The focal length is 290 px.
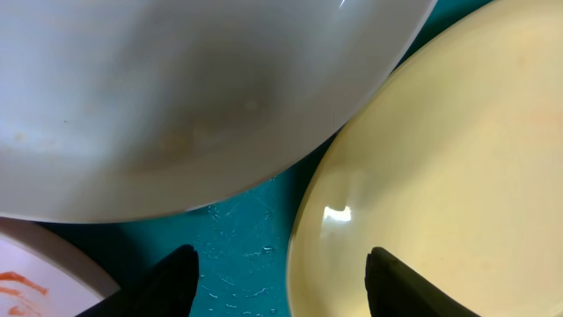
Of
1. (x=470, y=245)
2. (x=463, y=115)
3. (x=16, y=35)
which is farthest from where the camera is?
(x=470, y=245)

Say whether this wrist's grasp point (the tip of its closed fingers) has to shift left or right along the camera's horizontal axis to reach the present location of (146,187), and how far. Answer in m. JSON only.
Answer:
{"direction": "left", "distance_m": 0.043}

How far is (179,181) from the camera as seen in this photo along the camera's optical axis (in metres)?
0.093

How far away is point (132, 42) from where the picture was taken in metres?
0.085

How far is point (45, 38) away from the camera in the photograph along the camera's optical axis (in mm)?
82

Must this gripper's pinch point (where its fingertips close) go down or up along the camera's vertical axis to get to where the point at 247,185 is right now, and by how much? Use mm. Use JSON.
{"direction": "up", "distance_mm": 26}

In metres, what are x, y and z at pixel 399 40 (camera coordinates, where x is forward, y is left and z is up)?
(0.077, -0.032, 0.032)

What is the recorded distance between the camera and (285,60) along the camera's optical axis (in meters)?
0.089

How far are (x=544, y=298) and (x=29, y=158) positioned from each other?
0.230m

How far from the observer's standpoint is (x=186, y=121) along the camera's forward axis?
0.310ft

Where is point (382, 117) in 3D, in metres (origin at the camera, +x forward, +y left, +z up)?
(0.101, -0.035, 0.015)

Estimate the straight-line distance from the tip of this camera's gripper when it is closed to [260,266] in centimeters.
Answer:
3.2

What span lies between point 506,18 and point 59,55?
13.9cm

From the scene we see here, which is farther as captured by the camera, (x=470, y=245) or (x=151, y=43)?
(x=470, y=245)

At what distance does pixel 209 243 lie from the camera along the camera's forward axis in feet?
0.382

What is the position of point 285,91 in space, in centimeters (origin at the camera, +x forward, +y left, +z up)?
(9.0, -0.1, 2.1)

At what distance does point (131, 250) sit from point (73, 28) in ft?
0.268

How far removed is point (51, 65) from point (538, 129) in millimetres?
171

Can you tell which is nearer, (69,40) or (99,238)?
(69,40)

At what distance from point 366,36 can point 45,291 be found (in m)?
0.143

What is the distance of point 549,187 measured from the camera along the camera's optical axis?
0.119 meters

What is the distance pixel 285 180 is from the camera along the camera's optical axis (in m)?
0.109

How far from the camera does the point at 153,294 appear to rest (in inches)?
2.55

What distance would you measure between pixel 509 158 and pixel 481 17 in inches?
2.26

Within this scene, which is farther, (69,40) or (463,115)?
(463,115)

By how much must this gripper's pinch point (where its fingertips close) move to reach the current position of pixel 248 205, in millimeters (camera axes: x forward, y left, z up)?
(16, 12, 16)

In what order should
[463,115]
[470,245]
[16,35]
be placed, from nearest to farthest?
1. [16,35]
2. [463,115]
3. [470,245]
